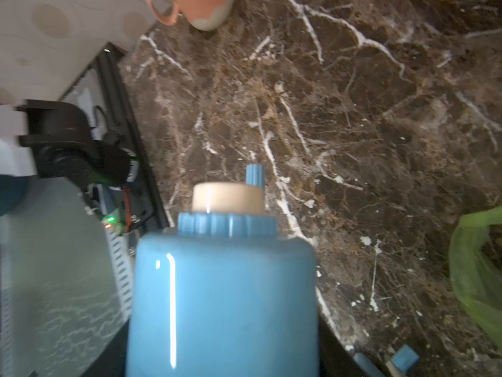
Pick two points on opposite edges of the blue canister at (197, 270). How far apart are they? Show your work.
Physical size ≈ 5.6 cm
Endpoints: (135, 270), (314, 270)
Size in the image = 314 - 135 = 179 px
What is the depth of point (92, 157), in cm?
27.9
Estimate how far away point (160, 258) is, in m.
0.062
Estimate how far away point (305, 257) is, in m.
0.065
